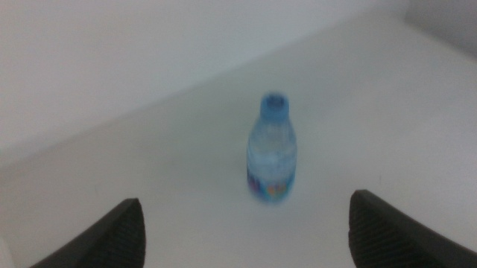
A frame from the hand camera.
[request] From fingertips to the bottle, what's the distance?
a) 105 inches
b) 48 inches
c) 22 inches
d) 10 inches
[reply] d) 10 inches
